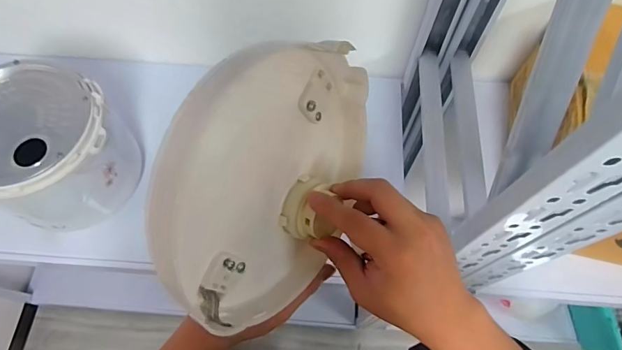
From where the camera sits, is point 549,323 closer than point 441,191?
No

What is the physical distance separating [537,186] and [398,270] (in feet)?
0.362

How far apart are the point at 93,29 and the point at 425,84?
1003 millimetres

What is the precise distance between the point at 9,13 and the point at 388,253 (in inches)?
49.35

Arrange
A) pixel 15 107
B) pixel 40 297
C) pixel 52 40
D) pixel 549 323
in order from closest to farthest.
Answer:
pixel 15 107 < pixel 52 40 < pixel 549 323 < pixel 40 297

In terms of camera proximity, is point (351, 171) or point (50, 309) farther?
point (50, 309)

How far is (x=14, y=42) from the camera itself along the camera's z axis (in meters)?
1.109

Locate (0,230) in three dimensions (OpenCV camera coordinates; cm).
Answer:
(-95.6, 17.2, 124.0)

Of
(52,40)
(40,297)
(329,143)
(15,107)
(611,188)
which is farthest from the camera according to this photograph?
(40,297)

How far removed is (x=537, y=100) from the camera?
314mm

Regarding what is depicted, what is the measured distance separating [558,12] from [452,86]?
0.407 metres

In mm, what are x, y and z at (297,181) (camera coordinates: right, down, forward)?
(-11, 6, 337)

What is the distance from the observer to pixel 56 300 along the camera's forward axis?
1.537 m

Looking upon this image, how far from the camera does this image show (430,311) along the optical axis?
300 mm

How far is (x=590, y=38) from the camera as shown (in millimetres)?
285

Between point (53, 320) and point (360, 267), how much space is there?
1.664 metres

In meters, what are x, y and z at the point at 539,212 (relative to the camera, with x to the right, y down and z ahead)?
(0.175, 0.028, 0.307)

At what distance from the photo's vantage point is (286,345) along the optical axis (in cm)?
150.9

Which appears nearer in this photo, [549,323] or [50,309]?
[549,323]

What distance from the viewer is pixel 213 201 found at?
259 mm

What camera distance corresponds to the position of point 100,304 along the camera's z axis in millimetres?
1617

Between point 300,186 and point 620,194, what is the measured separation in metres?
0.225

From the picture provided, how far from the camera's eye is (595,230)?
1.104 ft
